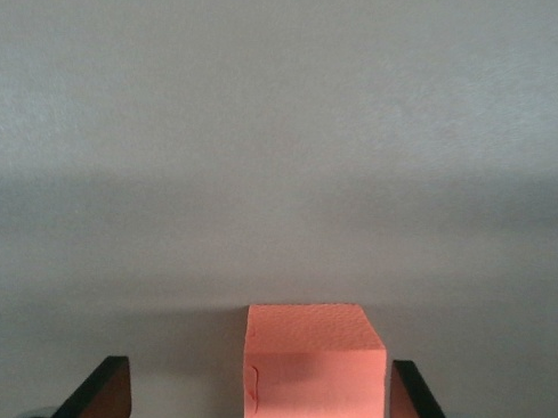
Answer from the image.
Input: Hey, which is nearer the camera, the orange block at (314, 390) or pixel (153, 412)?
Output: the orange block at (314, 390)
Input: Does pixel (21, 63) fall at a range of less than 9.6 centimetres from the camera?
Output: no
Input: how much further back is pixel (24, 270) compared to pixel (427, 410)
Spell it out.
Output: eleven centimetres
Input: I'd like the distance from the camera to pixel (134, 410). Spell it out.
Output: twenty-four centimetres
Input: Could you work out the distance between the orange block at (314, 390) and pixel (153, 412)? Spell it out.
Output: eleven centimetres
Input: depth from camera for pixel (8, 382)
Spell it out.
Output: twenty-three centimetres
Input: Find the distance between pixel (242, 111) and the camera. Spell it out.
Output: twenty-two centimetres
